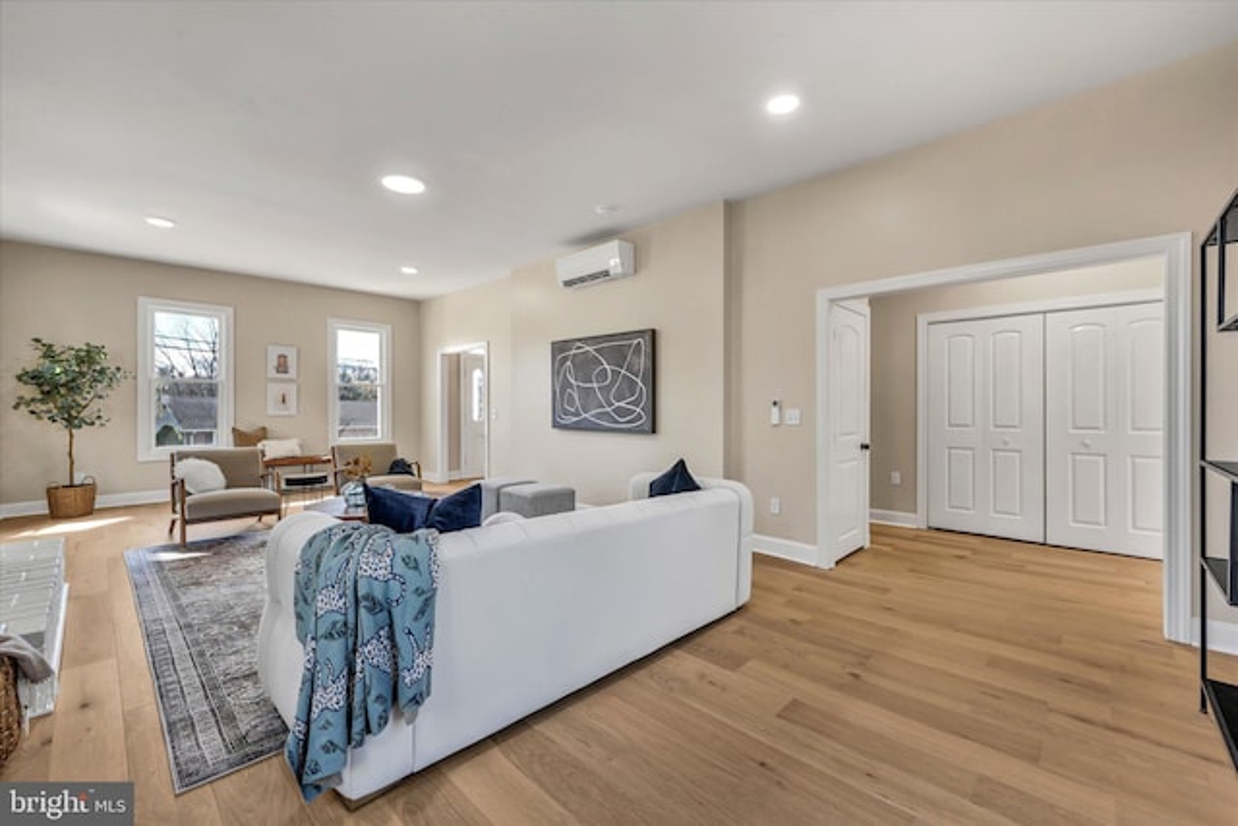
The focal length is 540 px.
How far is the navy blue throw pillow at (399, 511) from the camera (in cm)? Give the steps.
Endpoints: (364, 492), (433, 506)
True size ~ 24.3 cm
Apparent size = sqrt((433 - 364)**2 + (506 - 492)**2) = 70 px
Depth = focal length * true size / apparent size = 540 * 24.3 / 70 = 187.5 cm
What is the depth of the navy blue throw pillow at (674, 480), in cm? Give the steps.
Endpoints: (648, 493), (700, 485)
True size ~ 28.5 cm
Apparent size = sqrt((700 - 648)**2 + (493 - 485)**2) = 53 px
Depth = focal length * true size / apparent size = 540 * 28.5 / 53 = 290.4 cm
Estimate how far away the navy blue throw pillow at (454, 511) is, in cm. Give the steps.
Endpoints: (427, 515), (482, 515)
True size ~ 19.0 cm
Apparent size = 482 - 427 = 55 px
Depth = focal length * true size / apparent size = 540 * 19.0 / 55 = 186.5 cm
